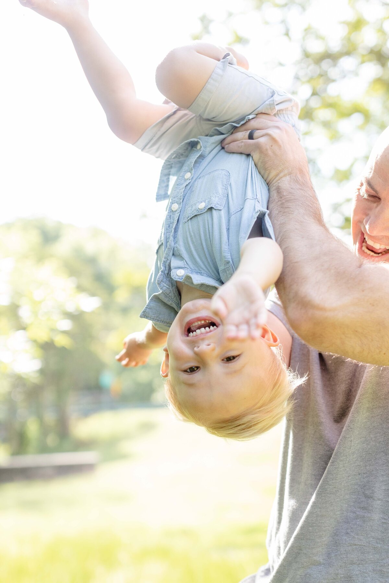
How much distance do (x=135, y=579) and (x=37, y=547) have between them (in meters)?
1.43

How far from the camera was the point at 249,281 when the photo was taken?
1.06 m

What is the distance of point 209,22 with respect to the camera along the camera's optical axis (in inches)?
270

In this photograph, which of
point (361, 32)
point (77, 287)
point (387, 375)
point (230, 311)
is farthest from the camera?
point (77, 287)

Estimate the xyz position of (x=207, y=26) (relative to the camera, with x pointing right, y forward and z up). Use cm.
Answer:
(16, 688, 330)

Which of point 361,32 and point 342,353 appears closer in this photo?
point 342,353

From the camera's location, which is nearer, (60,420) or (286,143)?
(286,143)

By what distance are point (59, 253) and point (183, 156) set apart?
2309 centimetres

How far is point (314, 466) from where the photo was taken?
68.0 inches

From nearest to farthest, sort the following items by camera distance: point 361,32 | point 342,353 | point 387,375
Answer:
point 342,353 < point 387,375 < point 361,32

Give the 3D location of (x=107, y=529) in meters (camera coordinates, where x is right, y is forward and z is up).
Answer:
(-1.29, 8.19, -3.52)

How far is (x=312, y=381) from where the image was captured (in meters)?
1.81

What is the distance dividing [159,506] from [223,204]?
35.0ft

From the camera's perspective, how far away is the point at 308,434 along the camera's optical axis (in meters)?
1.78

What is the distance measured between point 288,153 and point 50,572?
5.96m

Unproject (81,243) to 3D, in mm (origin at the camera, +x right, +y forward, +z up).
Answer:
(-5176, 25375, 2191)

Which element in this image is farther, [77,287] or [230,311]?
[77,287]

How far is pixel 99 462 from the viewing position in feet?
56.5

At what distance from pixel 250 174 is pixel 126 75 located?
1.74 ft

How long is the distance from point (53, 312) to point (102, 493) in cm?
1019

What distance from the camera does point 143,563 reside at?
673 cm

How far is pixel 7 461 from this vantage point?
1562 cm

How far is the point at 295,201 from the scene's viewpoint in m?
1.47
